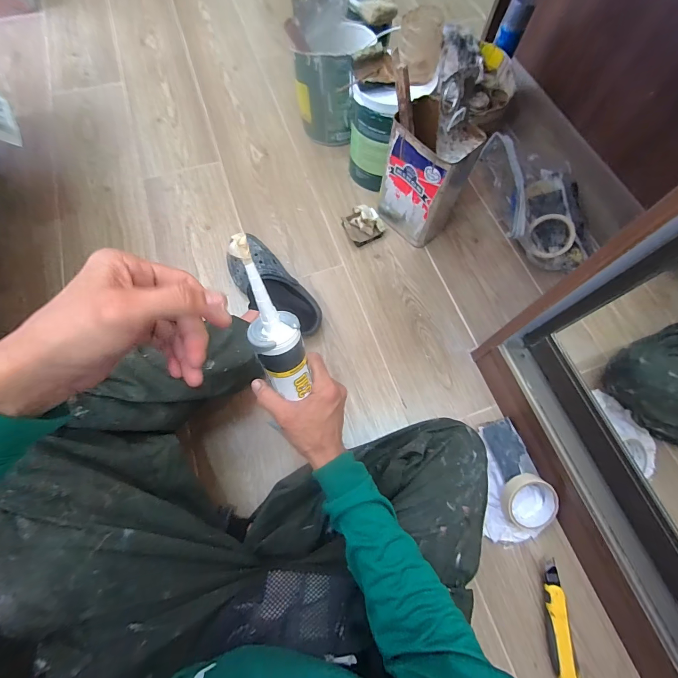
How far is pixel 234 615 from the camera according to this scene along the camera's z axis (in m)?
0.394

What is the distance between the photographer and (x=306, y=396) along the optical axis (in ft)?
1.242

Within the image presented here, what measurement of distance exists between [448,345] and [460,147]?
1.236 feet

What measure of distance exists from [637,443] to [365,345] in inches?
20.98

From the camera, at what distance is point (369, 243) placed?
779 mm

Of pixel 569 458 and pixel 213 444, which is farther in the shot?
pixel 213 444

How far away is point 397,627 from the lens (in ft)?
1.060

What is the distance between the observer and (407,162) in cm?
62.5

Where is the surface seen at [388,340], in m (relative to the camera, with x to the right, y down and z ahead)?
(0.106, 0.004, 0.698)

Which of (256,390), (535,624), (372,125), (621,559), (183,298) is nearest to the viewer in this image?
(183,298)

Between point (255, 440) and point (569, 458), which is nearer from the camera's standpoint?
point (569, 458)

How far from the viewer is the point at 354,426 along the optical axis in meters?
0.633

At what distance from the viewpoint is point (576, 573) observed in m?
0.564

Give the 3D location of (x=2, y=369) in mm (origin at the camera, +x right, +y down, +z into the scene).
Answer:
(-184, 17, 179)

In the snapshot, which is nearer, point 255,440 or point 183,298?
point 183,298

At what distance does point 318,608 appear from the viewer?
38.3cm

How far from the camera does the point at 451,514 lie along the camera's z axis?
0.463 m

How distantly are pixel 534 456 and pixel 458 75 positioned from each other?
0.655 m

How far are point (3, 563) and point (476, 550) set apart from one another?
57.3cm

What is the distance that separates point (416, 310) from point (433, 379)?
0.159 meters

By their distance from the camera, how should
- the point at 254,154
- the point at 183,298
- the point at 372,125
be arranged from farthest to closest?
the point at 254,154 → the point at 372,125 → the point at 183,298

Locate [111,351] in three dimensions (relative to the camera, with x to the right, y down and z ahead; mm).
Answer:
(-133, 7, 192)

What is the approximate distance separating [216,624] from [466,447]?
1.312ft
